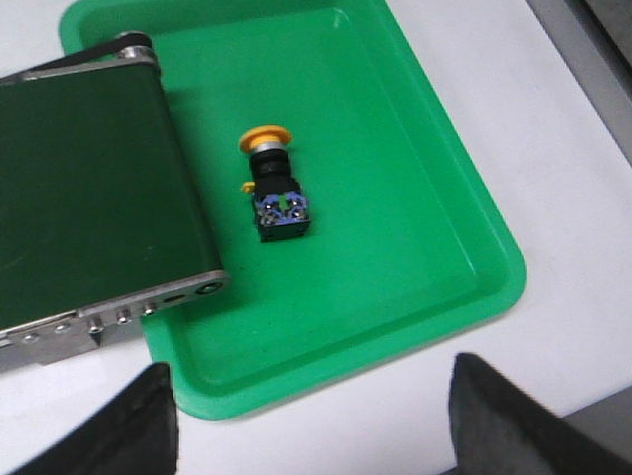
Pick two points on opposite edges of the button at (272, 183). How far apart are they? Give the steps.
Actual span ≈ 8.1 cm
Opposite edges: (258, 126), (287, 239)
Span in the image = √((287 - 258)² + (239 - 126)²) = 117 px
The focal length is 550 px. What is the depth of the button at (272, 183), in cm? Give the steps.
Distance = focal length · actual span / span in the image = 550 · 8.1 / 117 = 38.1 cm
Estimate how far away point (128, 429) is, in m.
0.086
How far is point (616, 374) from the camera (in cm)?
40.1
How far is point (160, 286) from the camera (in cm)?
29.7
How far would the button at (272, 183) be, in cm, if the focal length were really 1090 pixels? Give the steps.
Distance = focal length · actual span / span in the image = 1090 · 8.1 / 117 = 75.5 cm
